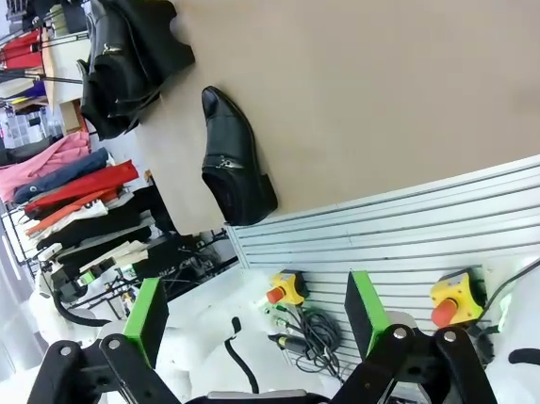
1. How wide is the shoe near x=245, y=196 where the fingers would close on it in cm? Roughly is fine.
Approximately 10 cm.
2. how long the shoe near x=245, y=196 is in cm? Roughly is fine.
Approximately 27 cm.
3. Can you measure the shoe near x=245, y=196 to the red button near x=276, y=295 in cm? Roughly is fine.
Approximately 39 cm.
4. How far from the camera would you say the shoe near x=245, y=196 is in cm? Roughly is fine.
Approximately 60 cm.
